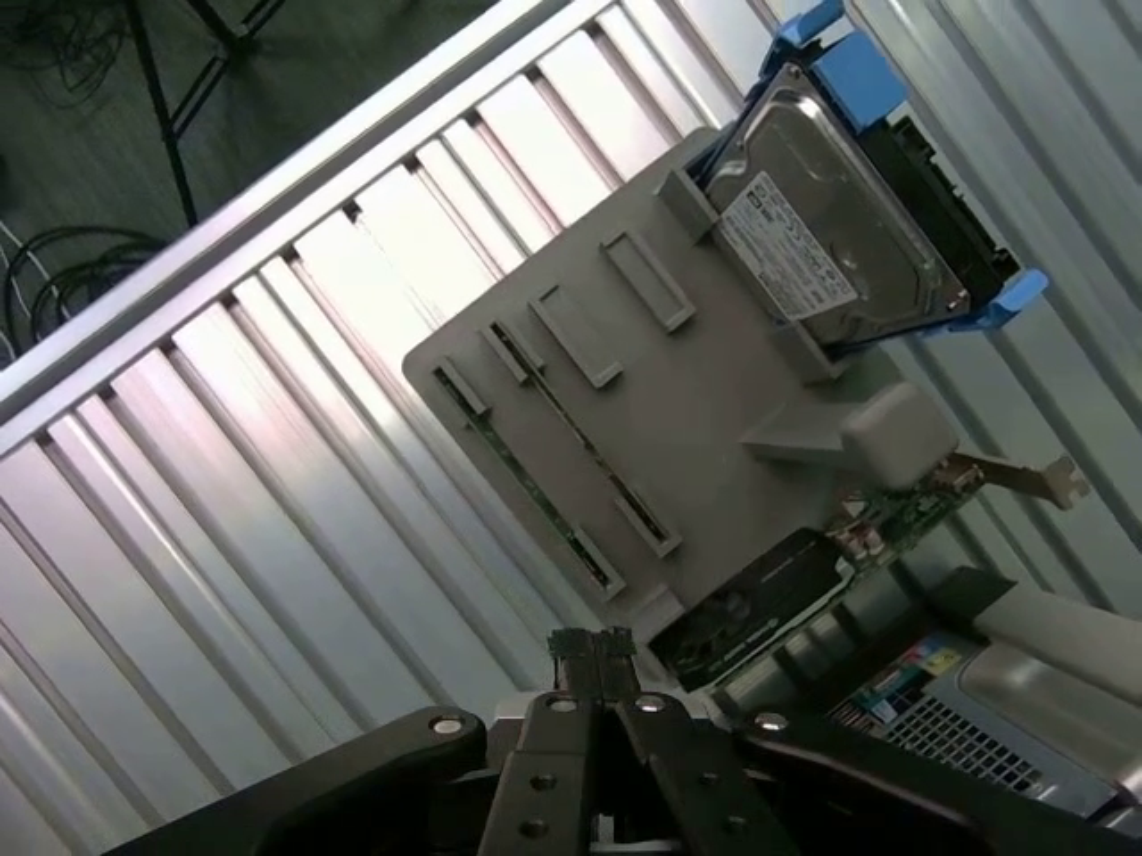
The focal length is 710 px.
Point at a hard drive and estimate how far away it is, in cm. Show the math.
Pixel: (859, 245)
Edge pixels: (757, 104), (921, 327)
Size in the image = sqrt((921 - 757)**2 + (327 - 104)**2) = 277 px
Real size ~ 9.9 cm
Depth = focal length * real size / size in the image = 710 * 9.9 / 277 = 25.4 cm
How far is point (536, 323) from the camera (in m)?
0.360
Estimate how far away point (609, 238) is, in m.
0.353
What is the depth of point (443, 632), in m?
0.371
